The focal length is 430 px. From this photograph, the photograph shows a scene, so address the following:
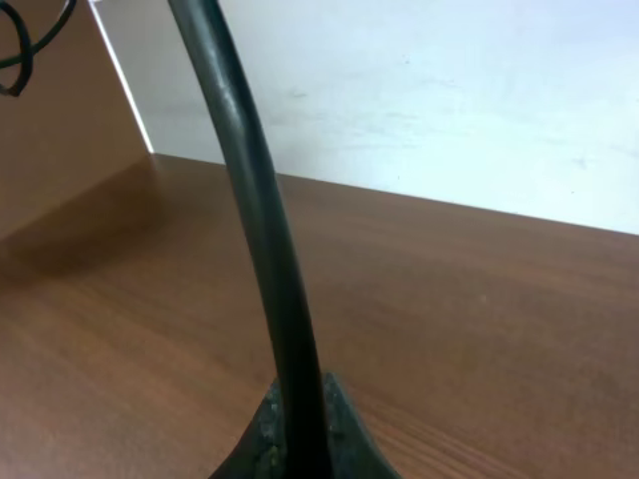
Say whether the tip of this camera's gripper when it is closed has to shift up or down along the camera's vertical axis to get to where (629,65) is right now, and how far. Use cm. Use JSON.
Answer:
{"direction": "up", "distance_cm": 23.2}

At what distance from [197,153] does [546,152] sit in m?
0.749

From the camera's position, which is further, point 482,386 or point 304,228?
point 304,228

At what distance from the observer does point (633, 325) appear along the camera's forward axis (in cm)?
47.5

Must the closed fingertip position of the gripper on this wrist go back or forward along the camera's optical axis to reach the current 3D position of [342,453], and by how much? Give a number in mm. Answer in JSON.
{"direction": "back", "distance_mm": 34}

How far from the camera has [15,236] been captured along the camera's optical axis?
0.882m

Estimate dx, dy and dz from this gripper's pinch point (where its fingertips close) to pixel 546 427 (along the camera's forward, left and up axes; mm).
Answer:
(306, -212, -140)

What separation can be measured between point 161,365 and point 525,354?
0.425 m

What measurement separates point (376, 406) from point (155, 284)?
1.320 feet

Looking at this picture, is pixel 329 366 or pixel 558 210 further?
pixel 558 210

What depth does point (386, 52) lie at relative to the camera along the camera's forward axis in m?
0.636

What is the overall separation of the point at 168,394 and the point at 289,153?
52.0 cm

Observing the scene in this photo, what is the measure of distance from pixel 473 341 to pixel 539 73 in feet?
1.126

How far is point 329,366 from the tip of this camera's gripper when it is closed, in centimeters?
41.6

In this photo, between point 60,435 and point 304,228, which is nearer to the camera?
point 60,435

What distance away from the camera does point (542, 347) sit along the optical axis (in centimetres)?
47.0

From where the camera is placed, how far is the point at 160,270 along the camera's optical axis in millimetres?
702

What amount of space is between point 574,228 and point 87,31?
102.6cm

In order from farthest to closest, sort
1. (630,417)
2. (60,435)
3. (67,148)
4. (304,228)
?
1. (67,148)
2. (304,228)
3. (60,435)
4. (630,417)

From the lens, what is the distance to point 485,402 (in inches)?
16.95

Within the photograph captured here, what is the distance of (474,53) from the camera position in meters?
0.571

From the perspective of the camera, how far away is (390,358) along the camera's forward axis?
491mm

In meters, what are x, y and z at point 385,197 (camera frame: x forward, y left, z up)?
(0.769, -0.117, 0.074)

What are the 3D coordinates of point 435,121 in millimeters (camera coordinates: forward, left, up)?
(655, -176, 178)

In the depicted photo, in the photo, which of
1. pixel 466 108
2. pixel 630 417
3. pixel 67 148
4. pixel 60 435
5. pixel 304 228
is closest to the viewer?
pixel 630 417

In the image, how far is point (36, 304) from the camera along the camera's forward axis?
0.682m

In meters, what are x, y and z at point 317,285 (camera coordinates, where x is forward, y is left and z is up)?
(0.610, 0.003, -0.064)
